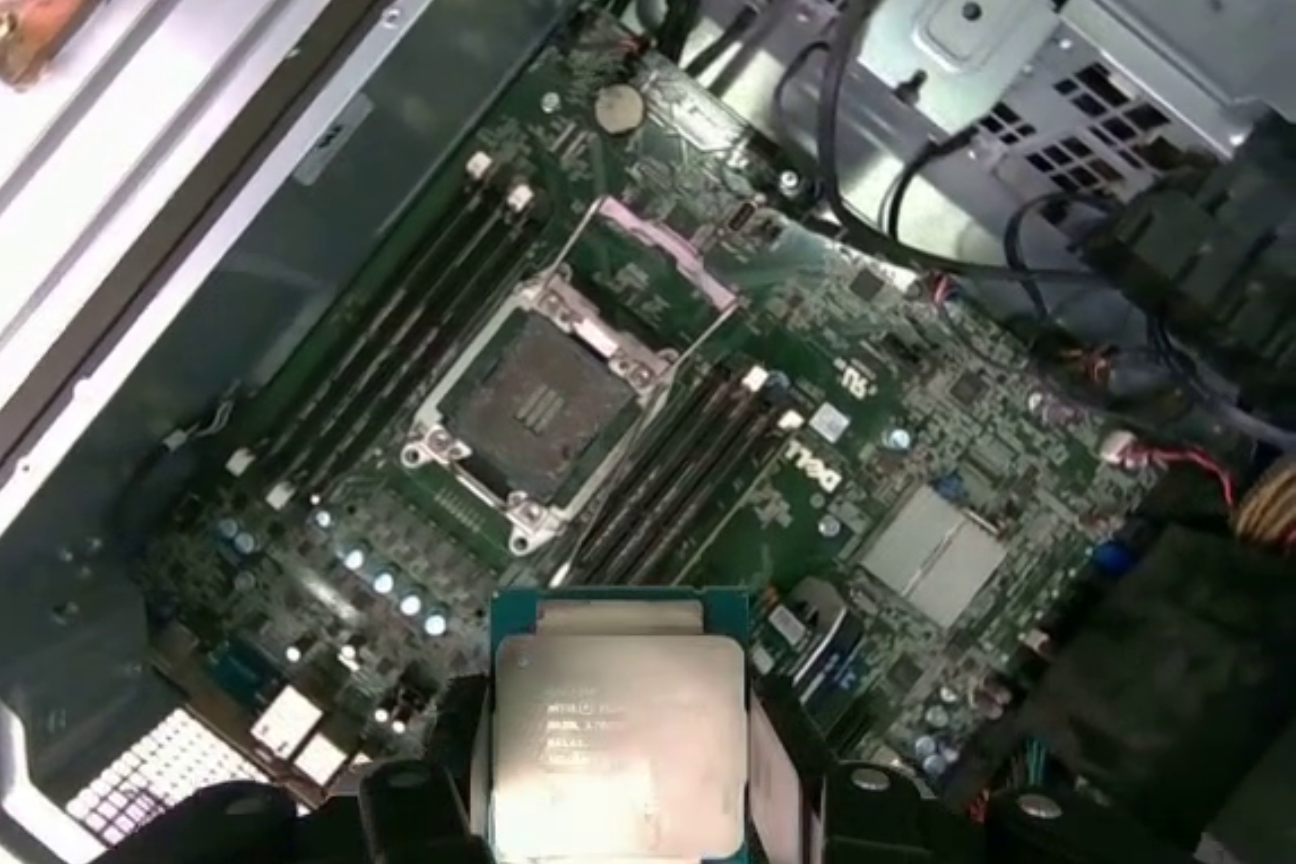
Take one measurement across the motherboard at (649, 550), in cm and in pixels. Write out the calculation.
Actual size ≈ 29.6 cm
Opposite edges: (342, 294), (910, 768)
Size in pixels = √((910 - 342)² + (768 - 294)²) = 740 px
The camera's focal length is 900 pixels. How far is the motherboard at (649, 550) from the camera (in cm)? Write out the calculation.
Distance from the camera = focal length · actual size / size in pixels = 900 · 29.6 / 740 = 36.0 cm
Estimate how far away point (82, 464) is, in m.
0.245
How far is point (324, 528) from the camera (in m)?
0.358
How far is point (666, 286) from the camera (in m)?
0.364
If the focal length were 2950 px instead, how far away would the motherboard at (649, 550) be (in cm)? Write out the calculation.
Distance from the camera = focal length · actual size / size in pixels = 2950 · 29.6 / 740 = 118.0 cm
